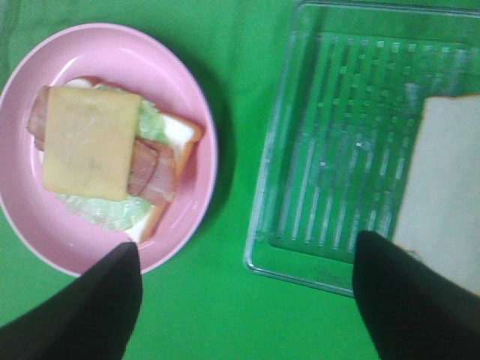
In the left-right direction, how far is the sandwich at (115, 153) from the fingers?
left by 95 millimeters
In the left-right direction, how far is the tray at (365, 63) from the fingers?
right by 97 millimeters
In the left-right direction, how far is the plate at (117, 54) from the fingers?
left by 99 millimeters
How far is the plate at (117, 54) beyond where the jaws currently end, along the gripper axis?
233 millimeters
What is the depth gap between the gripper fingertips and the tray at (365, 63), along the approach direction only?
186 millimeters
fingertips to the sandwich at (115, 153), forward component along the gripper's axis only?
184 millimeters
